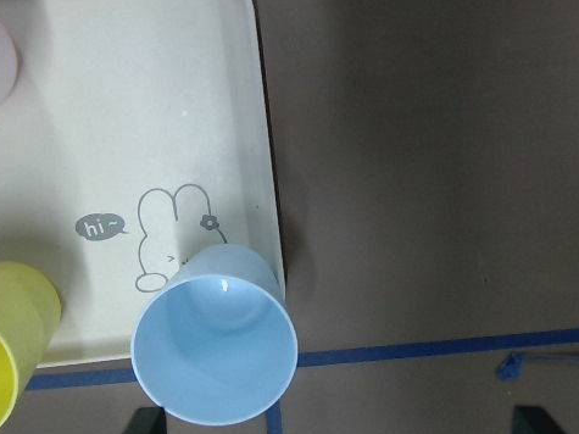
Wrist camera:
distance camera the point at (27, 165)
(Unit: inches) 12.7 in.
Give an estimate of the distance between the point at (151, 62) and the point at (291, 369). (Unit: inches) The distance is about 7.0 in.
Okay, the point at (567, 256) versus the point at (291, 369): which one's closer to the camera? The closer one is the point at (291, 369).
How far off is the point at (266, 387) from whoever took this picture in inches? Depth: 11.0 in.
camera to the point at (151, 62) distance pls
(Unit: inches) The camera is 12.2 in from the point at (151, 62).
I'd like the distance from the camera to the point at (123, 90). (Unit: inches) 12.3 in from the camera.
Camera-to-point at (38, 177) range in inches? 12.7 in.
